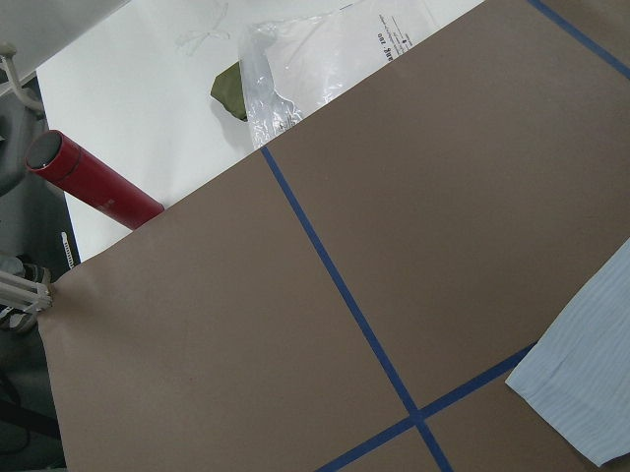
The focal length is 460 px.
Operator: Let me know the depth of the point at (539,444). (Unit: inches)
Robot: That's 16.2 inches.
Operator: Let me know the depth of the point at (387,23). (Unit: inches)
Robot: That's 31.2 inches.
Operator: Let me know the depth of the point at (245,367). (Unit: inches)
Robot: That's 20.9 inches.
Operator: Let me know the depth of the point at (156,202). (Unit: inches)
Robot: That's 29.8 inches.
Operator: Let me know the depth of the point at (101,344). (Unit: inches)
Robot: That's 23.9 inches.
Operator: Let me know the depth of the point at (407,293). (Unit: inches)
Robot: That's 19.8 inches.
